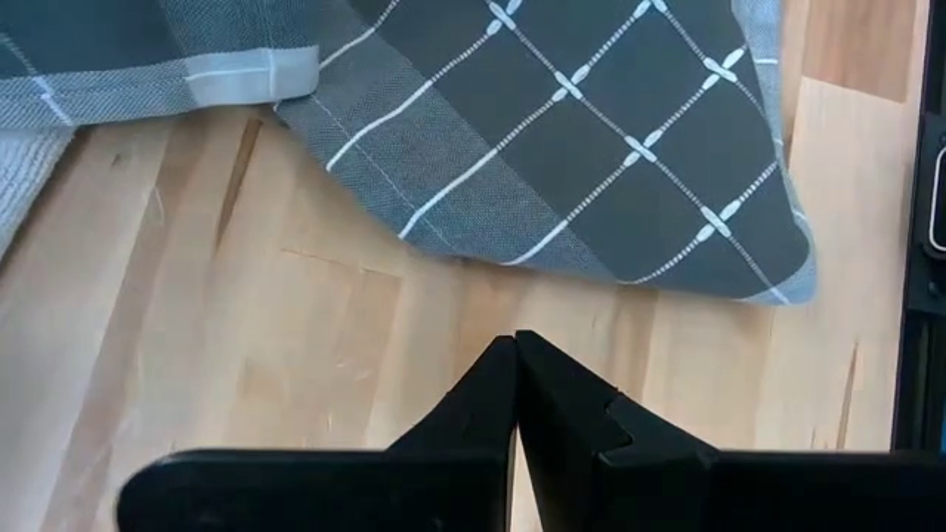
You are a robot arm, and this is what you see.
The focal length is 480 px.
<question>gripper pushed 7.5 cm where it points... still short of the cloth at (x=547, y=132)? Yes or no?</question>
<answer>no</answer>
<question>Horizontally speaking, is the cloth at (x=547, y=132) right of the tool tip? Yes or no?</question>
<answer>yes</answer>
